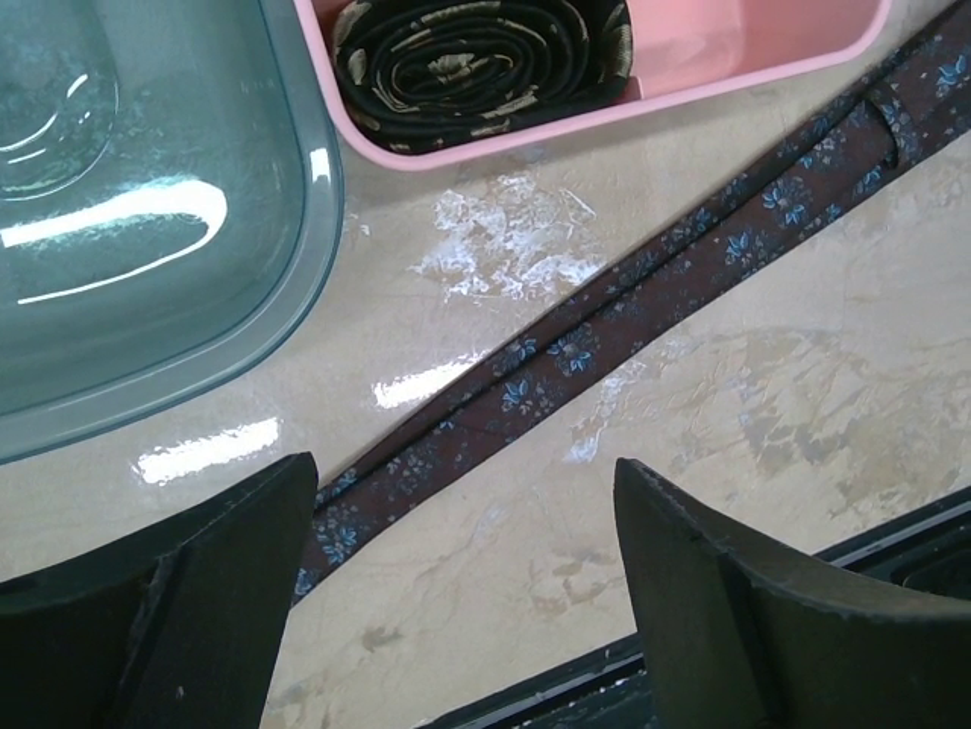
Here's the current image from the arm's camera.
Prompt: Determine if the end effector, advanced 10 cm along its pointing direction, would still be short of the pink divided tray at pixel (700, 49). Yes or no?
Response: yes

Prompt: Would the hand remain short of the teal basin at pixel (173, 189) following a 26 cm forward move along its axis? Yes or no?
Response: no

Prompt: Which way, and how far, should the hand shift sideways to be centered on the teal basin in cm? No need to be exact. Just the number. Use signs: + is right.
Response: -13

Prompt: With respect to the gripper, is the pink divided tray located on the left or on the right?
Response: right

